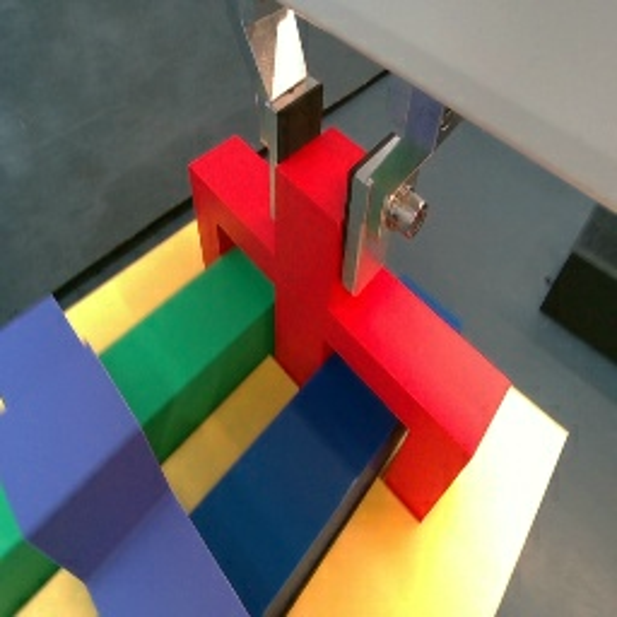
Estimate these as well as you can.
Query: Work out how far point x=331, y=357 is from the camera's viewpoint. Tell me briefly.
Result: The depth is 159 mm.
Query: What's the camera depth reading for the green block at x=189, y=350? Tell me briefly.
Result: The camera is 170 mm from the green block at x=189, y=350.
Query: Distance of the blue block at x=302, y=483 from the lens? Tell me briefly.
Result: The depth is 138 mm.
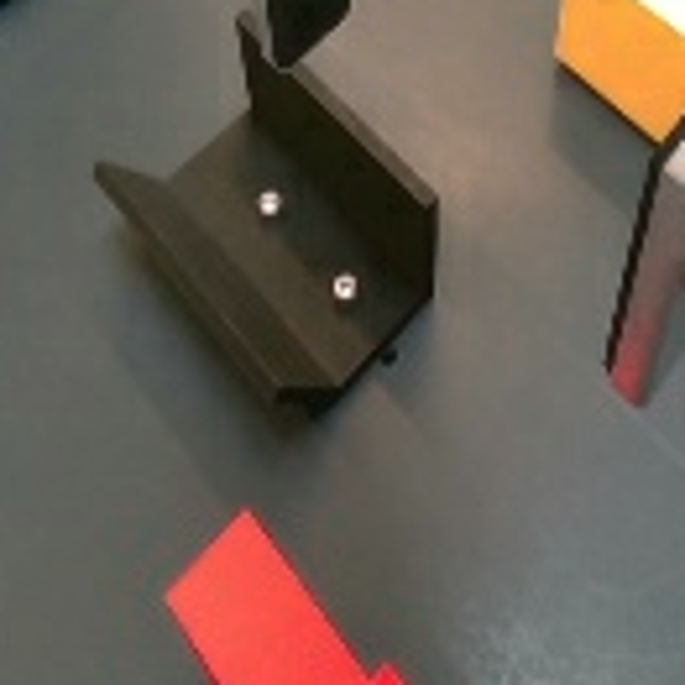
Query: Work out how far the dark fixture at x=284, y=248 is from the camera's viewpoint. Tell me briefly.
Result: The depth is 367 mm.
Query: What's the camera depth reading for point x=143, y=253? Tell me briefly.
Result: The camera is 380 mm from point x=143, y=253.
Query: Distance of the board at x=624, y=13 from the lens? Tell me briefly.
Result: The depth is 359 mm.
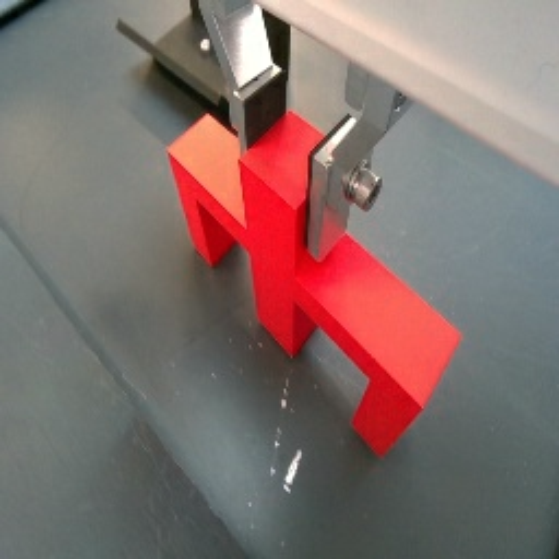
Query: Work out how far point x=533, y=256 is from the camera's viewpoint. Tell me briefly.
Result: The depth is 234 mm.
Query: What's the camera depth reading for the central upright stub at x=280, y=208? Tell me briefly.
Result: The camera is 133 mm from the central upright stub at x=280, y=208.
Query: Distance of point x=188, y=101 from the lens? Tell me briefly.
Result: The depth is 300 mm.
